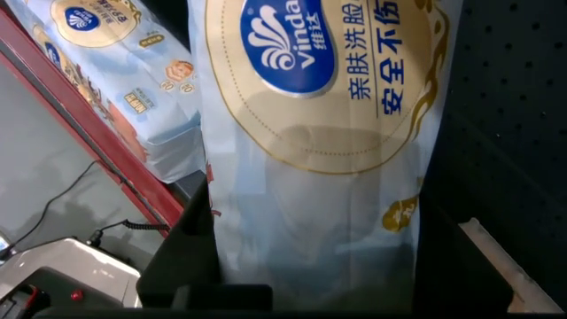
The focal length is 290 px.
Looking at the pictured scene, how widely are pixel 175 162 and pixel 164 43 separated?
0.10m

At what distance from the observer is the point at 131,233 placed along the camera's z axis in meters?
1.14

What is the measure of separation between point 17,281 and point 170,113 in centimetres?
94.2

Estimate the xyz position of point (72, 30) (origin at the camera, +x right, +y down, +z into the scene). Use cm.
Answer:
(-15.7, -9.6, 21.3)

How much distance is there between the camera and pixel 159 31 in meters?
0.23

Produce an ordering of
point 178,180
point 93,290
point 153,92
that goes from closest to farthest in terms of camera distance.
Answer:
point 153,92
point 178,180
point 93,290

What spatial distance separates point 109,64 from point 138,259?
3.620 feet

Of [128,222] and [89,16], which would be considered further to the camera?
[128,222]

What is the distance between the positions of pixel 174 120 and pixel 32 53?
0.24 metres

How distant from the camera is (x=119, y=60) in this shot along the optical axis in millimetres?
213

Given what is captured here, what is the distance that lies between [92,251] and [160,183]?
772 millimetres

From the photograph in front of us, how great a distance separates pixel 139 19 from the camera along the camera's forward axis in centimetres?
22.9

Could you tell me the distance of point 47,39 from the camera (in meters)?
0.22

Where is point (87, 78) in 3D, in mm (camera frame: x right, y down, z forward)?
(-142, -59, 208)

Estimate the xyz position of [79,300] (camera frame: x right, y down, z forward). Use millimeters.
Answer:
(-571, 398, 804)

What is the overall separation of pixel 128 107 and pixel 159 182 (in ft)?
0.34

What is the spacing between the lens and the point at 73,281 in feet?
2.70

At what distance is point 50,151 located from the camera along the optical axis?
1133 millimetres

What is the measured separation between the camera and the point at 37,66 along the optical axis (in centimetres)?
31.8

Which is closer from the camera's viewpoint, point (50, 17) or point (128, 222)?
point (50, 17)

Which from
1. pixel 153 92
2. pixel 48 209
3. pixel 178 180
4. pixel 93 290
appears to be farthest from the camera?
pixel 48 209

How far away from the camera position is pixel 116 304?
0.82 meters

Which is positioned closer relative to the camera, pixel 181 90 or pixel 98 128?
pixel 181 90
